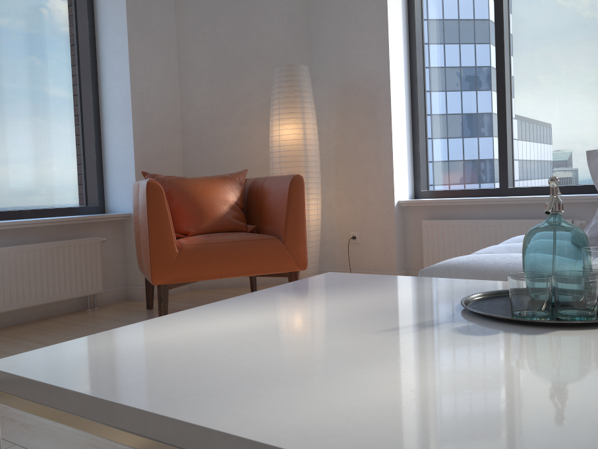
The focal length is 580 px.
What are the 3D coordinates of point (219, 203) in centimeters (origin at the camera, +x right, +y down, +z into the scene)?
(-46, -12, 338)

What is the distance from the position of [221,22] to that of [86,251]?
193cm

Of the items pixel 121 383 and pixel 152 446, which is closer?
pixel 152 446

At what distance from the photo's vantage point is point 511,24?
13.2 feet

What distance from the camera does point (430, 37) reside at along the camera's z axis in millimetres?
4351

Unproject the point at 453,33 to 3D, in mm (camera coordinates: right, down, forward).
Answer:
(1125, -1387, 4253)

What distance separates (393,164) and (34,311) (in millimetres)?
2511

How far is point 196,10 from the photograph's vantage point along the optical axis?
4237 millimetres

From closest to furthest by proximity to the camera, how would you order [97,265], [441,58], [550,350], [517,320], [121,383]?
[121,383] < [550,350] < [517,320] < [97,265] < [441,58]

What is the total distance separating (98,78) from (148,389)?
146 inches

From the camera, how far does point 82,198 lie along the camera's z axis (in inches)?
161

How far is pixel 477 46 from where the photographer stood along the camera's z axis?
417 centimetres

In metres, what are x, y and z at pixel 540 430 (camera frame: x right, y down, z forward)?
(0.25, 0.21, 0.62)

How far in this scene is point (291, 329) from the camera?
1.10m

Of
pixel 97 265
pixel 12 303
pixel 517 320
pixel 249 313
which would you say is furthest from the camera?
pixel 97 265

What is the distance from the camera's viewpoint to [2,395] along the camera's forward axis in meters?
0.90

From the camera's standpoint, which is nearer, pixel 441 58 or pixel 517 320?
pixel 517 320

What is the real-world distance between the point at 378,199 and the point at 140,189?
1.76m

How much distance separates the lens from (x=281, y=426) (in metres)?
0.65

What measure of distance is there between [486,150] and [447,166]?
1.00ft

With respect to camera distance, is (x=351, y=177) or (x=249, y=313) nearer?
(x=249, y=313)

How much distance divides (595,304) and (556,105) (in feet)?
10.5

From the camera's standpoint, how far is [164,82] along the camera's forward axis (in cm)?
413
